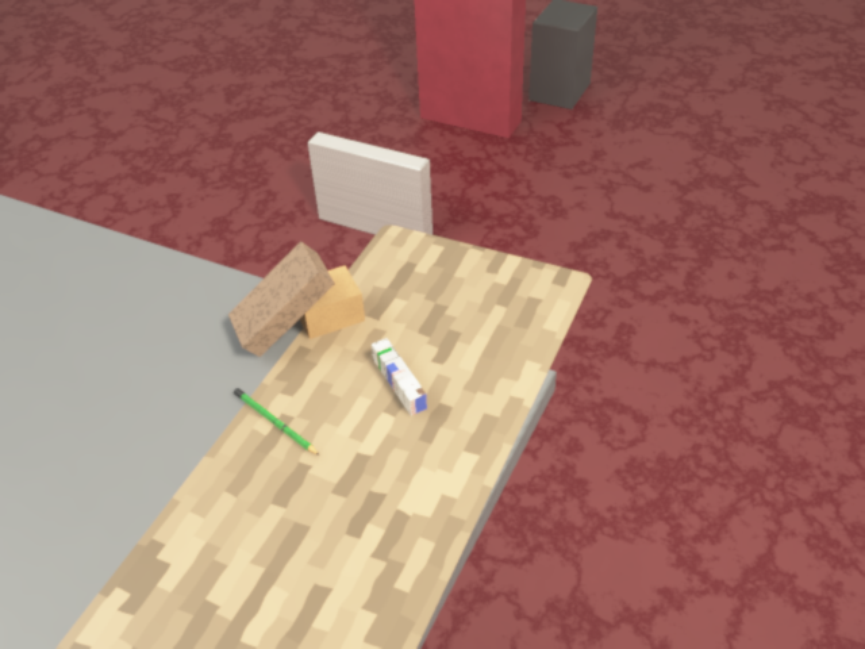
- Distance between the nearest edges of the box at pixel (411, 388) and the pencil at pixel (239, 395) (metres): 0.09
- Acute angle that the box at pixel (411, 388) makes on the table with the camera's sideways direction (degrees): 62
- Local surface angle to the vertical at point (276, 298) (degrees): 54
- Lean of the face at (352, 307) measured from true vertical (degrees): 0
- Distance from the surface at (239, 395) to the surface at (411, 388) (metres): 0.16
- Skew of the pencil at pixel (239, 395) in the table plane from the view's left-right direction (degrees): 42
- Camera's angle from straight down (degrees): 46
